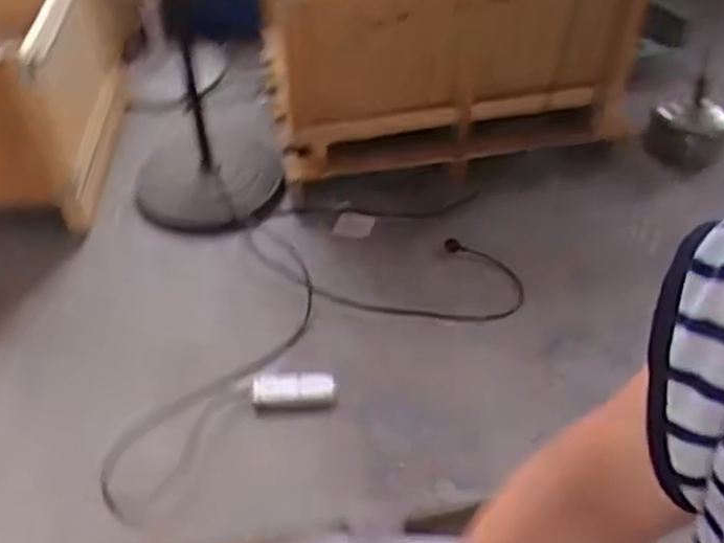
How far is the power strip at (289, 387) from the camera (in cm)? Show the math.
Opposite edges: (250, 391), (337, 388)
Physical span ≈ 19.9 cm
Span in the image = √((337 - 250)² + (391 - 388)²) = 87 px
Focal length ≈ 790 px
Distance from the camera = focal length · physical span / span in the image = 790 · 19.9 / 87 = 180.7 cm
